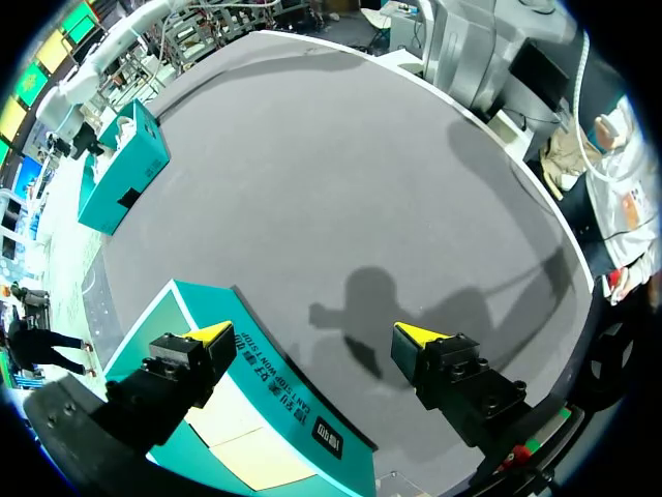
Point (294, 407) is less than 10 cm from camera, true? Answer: nope
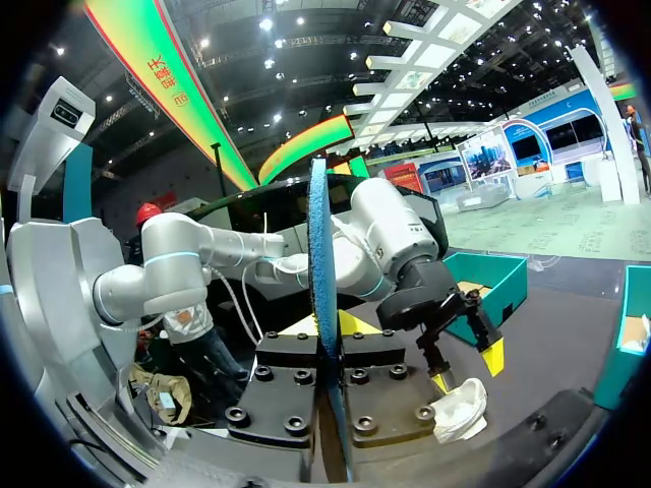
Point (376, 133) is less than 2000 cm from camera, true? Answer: yep
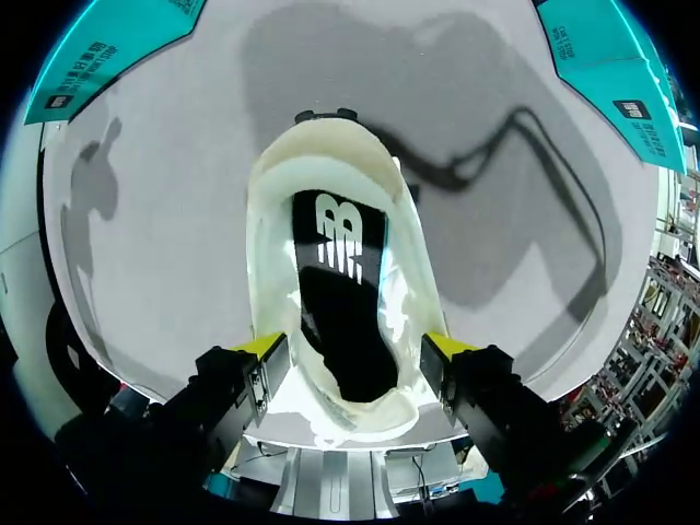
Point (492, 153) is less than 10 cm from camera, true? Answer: nope
